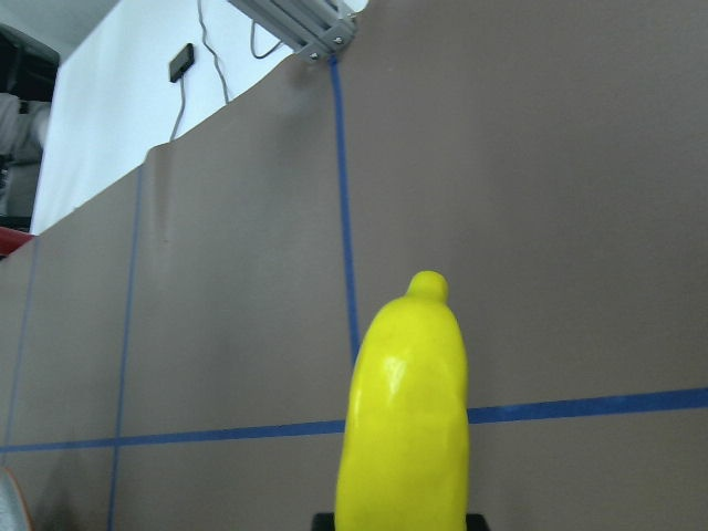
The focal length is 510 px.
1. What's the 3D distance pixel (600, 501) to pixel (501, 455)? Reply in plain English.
approx 6.0 centimeters
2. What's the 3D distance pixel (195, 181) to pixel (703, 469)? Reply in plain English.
approx 54.5 centimeters
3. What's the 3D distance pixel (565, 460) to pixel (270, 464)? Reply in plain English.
approx 24.8 centimeters
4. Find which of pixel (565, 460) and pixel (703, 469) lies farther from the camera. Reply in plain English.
I think pixel (565, 460).
